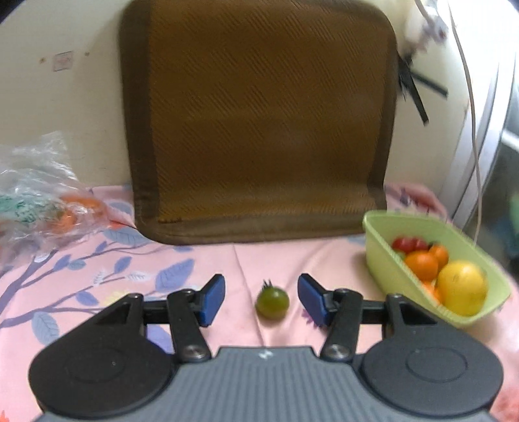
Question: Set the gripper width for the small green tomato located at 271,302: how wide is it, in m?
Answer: 0.026 meters

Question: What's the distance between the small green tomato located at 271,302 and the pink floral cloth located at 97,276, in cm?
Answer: 16.8 centimeters

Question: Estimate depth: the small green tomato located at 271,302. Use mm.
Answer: 179 millimeters

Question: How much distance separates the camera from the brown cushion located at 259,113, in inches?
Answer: 10.8 inches

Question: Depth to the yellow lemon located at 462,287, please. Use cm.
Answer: 16.7 centimeters

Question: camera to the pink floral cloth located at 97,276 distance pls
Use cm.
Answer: 18.8 centimeters

